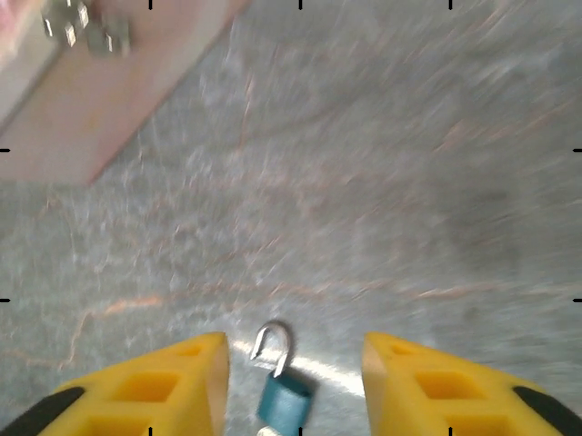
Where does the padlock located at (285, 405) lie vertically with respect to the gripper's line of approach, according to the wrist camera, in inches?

Around 3.5 inches down, I think.

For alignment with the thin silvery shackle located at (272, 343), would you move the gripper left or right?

Left.

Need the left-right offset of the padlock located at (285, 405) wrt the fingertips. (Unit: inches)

Close to 0.2 inches to the left.

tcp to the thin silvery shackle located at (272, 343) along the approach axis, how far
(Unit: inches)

It's 2.8 inches.

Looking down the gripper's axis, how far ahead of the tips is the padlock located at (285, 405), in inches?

Close to 1.8 inches.

